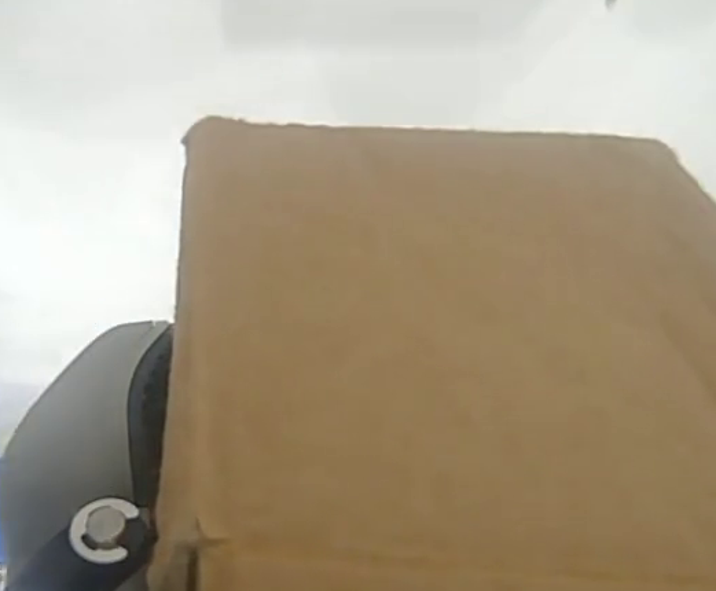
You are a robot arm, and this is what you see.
> Any idea how far point (517, 250) is from point (642, 135)?
A) 39.6 cm B) 9.2 cm C) 19.1 cm D) 4.4 cm
C) 19.1 cm
> Along the viewing direction, how far away is point (517, 250)?
A) 5.0 cm B) 22.7 cm C) 10.7 cm
C) 10.7 cm
> How far from the camera would you say point (583, 195) is?
A) 8.2 cm B) 17.6 cm C) 5.5 cm D) 12.0 cm
D) 12.0 cm
> what depth is point (285, 465) at
A) 1.5 cm B) 7.2 cm C) 3.3 cm D) 15.4 cm
B) 7.2 cm
